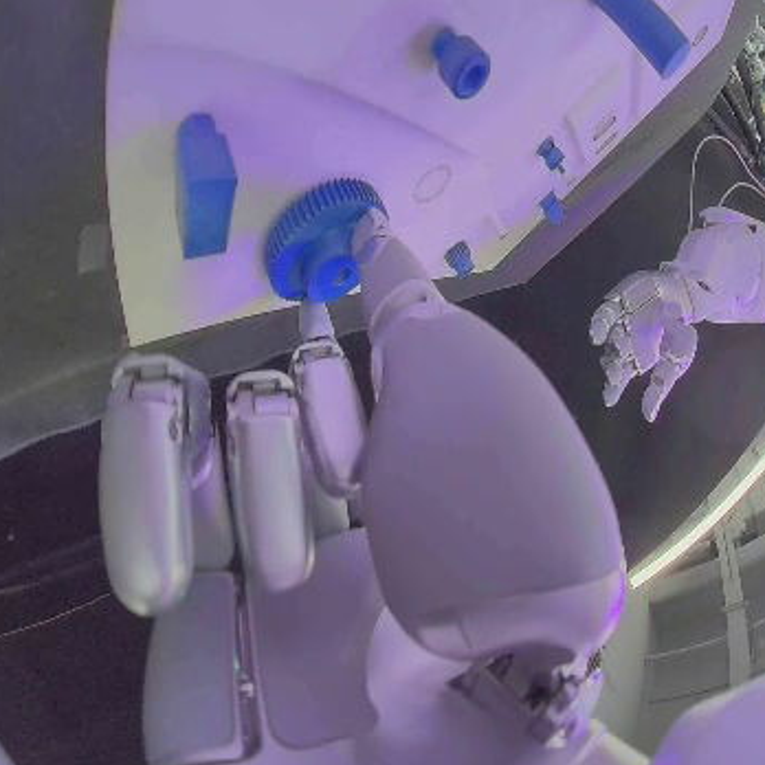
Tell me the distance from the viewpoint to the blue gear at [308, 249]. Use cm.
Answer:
11.2 centimetres
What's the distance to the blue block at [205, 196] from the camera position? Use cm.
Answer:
5.2 centimetres
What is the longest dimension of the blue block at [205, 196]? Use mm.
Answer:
29 millimetres
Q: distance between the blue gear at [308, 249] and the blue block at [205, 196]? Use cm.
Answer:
6.0 centimetres
